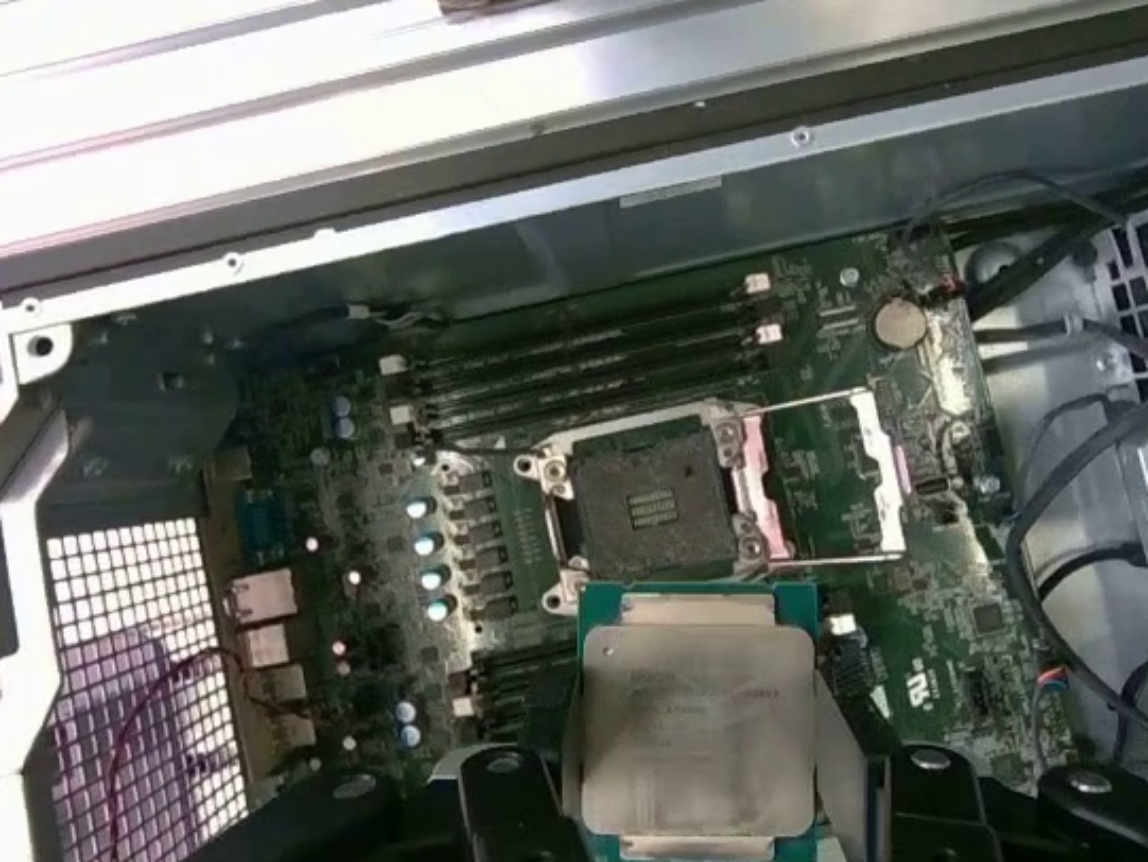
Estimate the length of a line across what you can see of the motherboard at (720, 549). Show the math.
Real size ≈ 29.9 cm
Edges: (243, 633), (1008, 499)
Apparent size = √((1008 - 243)² + (633 - 499)²) = 777 px
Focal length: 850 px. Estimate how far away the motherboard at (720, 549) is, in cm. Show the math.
Depth = focal length × real size / apparent size = 850 × 29.9 / 777 = 32.7 cm
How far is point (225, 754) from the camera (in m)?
0.29
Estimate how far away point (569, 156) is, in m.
0.20
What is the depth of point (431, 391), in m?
0.34
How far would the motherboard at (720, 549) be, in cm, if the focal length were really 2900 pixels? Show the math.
Depth = focal length × real size / apparent size = 2900 × 29.9 / 777 = 111.6 cm
